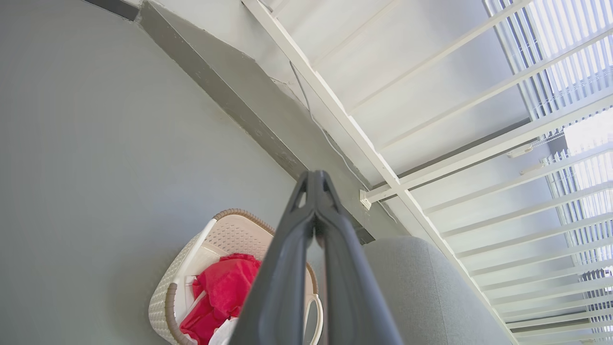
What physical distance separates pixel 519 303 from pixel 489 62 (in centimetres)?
128.4

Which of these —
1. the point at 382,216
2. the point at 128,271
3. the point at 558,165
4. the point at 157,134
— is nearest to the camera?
the point at 128,271

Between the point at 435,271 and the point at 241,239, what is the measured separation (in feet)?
1.61

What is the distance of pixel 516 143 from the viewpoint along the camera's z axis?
2.449ft

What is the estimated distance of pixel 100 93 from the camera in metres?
0.46

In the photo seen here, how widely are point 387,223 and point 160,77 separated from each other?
1064 mm

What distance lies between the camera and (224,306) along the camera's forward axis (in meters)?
0.42

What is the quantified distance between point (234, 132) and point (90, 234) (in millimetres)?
425

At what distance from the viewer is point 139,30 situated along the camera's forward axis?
596mm

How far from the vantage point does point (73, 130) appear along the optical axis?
0.40 meters

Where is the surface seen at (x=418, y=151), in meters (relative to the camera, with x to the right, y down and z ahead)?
(0.527, -0.060, 1.081)

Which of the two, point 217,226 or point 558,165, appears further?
point 558,165

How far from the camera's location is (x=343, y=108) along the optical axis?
2.612 ft

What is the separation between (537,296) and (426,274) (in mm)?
1160

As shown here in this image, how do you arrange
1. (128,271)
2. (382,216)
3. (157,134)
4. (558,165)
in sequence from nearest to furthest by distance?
(128,271) → (157,134) → (558,165) → (382,216)

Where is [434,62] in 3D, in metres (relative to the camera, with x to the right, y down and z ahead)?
(0.368, -0.292, 0.658)

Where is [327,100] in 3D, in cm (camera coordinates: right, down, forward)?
(7.3, -20.8, 76.9)

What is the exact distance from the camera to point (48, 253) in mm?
311

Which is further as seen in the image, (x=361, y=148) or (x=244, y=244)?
(x=361, y=148)

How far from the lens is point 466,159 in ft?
2.69

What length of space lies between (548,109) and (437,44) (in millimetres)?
424

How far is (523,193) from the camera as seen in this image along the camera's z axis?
896 mm

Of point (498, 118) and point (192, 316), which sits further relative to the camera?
point (498, 118)
